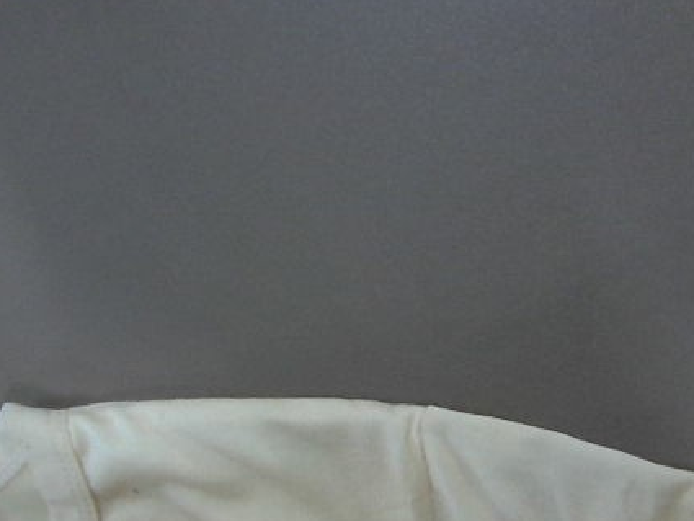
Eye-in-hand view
### Find the distance between the surface at column 53, row 170 and the camera.
24.3 centimetres

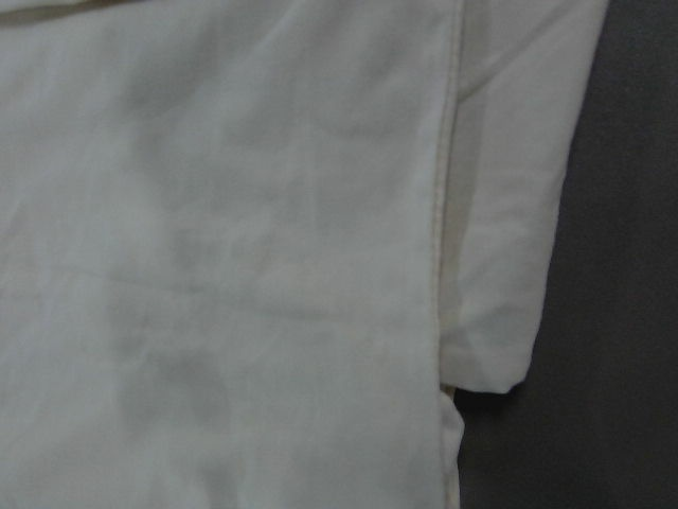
### Find the distance between the surface at column 260, row 190 and the camera.
17.3 centimetres

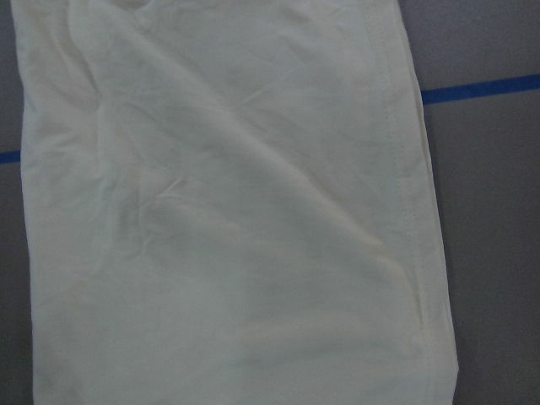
### Find the distance between the surface at column 149, row 162 and the camera.
30.1 centimetres

